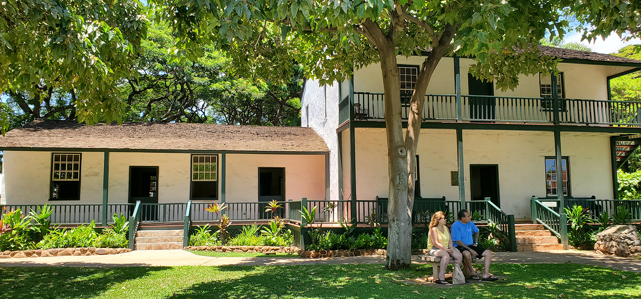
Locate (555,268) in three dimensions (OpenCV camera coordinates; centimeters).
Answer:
(500, 253, 954)

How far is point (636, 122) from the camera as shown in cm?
1534

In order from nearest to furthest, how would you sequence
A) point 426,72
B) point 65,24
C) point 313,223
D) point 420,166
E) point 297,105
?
point 65,24
point 426,72
point 313,223
point 420,166
point 297,105

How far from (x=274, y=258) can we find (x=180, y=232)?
14.2 ft

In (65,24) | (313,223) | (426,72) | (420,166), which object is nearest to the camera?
(65,24)

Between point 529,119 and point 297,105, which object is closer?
point 529,119

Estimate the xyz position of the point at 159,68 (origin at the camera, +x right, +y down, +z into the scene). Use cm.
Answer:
(-894, -451, 2486)

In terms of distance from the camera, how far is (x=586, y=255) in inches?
463

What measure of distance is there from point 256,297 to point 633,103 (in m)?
14.8

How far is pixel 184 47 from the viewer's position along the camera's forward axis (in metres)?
8.28

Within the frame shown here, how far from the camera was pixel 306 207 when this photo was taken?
12.7 meters

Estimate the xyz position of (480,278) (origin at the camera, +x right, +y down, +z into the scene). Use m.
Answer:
(2.89, 2.34, 8.11)

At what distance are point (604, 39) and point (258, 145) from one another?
40.0ft

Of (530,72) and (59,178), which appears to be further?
(59,178)

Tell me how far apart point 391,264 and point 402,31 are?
19.1 feet

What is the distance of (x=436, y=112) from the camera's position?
1547 centimetres

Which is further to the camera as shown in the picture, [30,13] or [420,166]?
[420,166]

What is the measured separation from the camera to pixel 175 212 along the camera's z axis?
17.0 metres

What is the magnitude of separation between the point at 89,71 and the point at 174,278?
14.3ft

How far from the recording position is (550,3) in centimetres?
749

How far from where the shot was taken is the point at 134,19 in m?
8.13

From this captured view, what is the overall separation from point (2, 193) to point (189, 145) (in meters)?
6.96

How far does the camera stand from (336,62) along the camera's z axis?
11922mm
